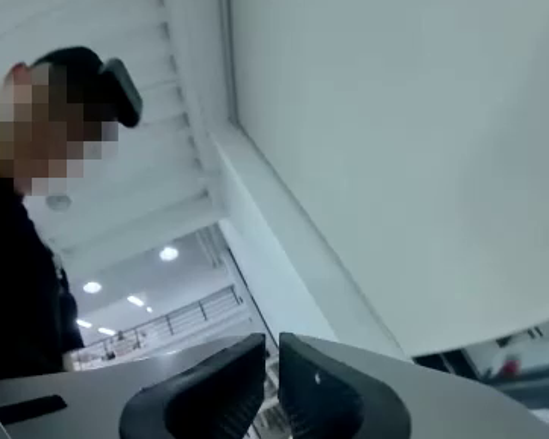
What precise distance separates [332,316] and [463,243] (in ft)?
2.021

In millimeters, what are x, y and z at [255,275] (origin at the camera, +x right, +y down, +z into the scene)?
(-192, 574, 2291)

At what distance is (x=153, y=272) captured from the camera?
229.56 inches

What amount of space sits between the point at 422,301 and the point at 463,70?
0.656 meters

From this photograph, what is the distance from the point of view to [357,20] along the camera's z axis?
47.4 cm

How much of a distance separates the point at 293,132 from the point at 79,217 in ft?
7.311

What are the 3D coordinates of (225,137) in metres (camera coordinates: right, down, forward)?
(-0.353, -0.591, 1.579)

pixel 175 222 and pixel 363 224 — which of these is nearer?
pixel 363 224

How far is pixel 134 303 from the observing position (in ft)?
18.111

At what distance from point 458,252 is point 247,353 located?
2.034 ft

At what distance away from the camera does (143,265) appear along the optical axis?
17.882ft

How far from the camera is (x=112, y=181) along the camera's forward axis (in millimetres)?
1838

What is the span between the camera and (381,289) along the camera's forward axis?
2.754 feet

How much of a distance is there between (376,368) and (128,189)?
2442mm

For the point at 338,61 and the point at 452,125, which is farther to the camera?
the point at 338,61

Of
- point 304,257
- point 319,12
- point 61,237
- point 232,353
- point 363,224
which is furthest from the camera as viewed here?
point 61,237

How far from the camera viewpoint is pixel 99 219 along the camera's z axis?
2.029 m

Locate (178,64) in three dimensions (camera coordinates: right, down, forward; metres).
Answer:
(-0.661, -1.073, 1.342)

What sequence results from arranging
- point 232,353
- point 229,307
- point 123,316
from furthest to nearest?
1. point 229,307
2. point 123,316
3. point 232,353

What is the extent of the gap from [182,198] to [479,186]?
2.568 m

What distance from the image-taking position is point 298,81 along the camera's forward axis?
0.822 meters

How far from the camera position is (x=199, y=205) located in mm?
2552

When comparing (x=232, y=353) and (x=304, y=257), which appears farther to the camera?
(x=304, y=257)
